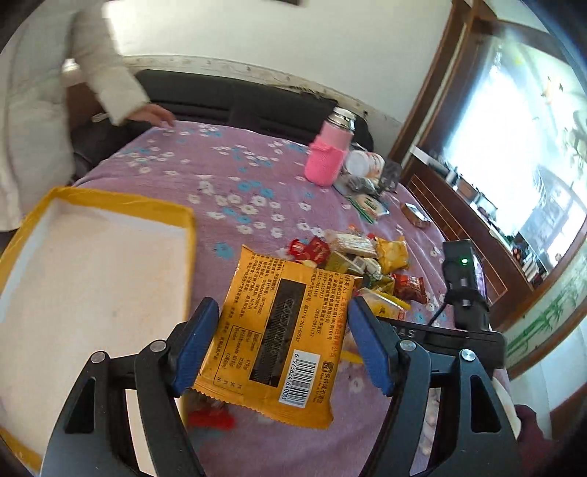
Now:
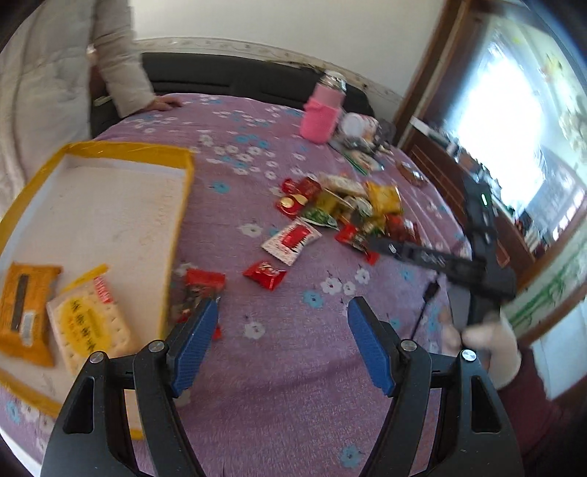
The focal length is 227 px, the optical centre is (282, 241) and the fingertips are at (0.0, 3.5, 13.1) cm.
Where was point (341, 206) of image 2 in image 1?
[351, 271]
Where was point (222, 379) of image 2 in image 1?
[239, 464]
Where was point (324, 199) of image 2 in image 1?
[334, 265]
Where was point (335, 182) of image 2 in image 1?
[345, 243]
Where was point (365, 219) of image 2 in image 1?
[374, 283]
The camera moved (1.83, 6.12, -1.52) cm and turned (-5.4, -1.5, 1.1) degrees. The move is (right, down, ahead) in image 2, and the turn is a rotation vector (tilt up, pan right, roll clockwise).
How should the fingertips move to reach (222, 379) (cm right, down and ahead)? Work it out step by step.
In image 1: (239, 464)
Lens distortion: too large to triangulate
Depth by eye ≈ 14.5 cm
Right of the camera ≈ -4.6 cm
Down from the camera ≈ 10.6 cm
Offset = (right, down, depth) − fingertips = (-4.6, 10.6, 14.5) − (0.0, 3.5, 13.1) = (-4.6, 7.1, 1.4) cm
Between the fingers? no
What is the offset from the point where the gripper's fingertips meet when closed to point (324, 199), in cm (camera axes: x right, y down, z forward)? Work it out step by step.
In image 1: (334, 265)
Lens distortion: small
Corrected for the turn = (334, 265) rotated by (5.4, 1.5, -1.1) degrees = (340, 243)
Disparity in y = 243 − 199 = 44 px
Pixels from centre = 243 − 241 = 2 px
Depth = (focal length × move down − pixels from centre × move ahead) / disparity = (227 × 6.12 − 2 × (-1.52)) / 44 = (1389.24 − (-3.04)) / 44 = 1392.28 / 44 = 31.6 cm
Right of the camera ≈ 6.0 cm
Down from the camera ≈ -5.9 cm
Offset = (right, down, depth) − fingertips = (6.0, -5.9, 31.6) − (0.0, 3.5, 13.1) = (6.0, -9.4, 18.5) cm
Between the fingers? no
